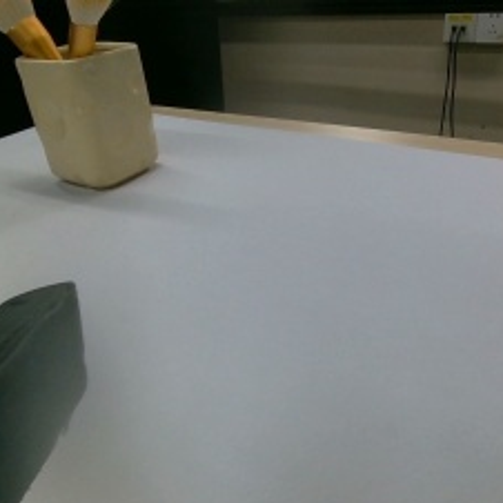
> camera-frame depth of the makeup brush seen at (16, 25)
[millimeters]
380mm
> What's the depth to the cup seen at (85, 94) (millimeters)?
378mm
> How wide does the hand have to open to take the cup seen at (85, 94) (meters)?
0.099m
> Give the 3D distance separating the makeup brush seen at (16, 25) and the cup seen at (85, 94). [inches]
3.1in
